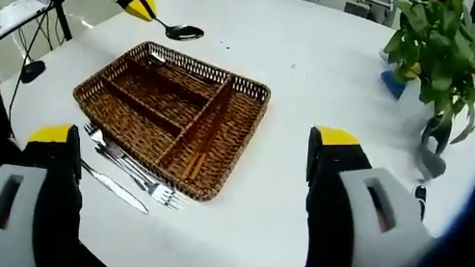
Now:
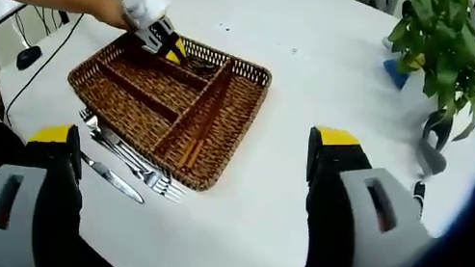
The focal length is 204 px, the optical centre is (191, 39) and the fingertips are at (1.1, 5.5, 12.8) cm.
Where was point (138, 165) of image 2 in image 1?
[142, 177]
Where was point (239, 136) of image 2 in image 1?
[240, 149]
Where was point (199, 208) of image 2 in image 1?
[202, 218]
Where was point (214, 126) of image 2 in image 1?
[216, 140]
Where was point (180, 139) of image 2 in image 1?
[183, 152]
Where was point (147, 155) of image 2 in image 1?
[152, 167]
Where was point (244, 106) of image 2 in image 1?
[244, 121]
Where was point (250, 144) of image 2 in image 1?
[251, 156]
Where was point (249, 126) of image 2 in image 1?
[249, 140]
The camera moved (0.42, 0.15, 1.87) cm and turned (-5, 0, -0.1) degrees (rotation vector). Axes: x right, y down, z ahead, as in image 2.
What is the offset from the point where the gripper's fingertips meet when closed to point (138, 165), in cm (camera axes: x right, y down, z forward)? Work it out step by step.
Match in image 1: (142, 177)
Lens distortion: too large to triangulate
Estimated depth ≈ 28.1 cm
Right of the camera ≈ -8.7 cm
Down from the camera ≈ 20.9 cm
Offset = (right, down, depth) − fingertips = (-8.7, 20.9, 28.1) − (1.1, 5.5, 12.8) = (-9.8, 15.4, 15.3) cm
If I closed now, would that point be between the fingertips? no
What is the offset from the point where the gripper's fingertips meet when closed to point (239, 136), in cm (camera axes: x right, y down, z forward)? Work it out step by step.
Match in image 1: (240, 149)
Lens distortion: too large to triangulate
Estimated depth ≈ 28.0 cm
Right of the camera ≈ 7.3 cm
Down from the camera ≈ 14.9 cm
Offset = (right, down, depth) − fingertips = (7.3, 14.9, 28.0) − (1.1, 5.5, 12.8) = (6.2, 9.4, 15.2) cm
If I closed now, would that point be between the fingertips? no
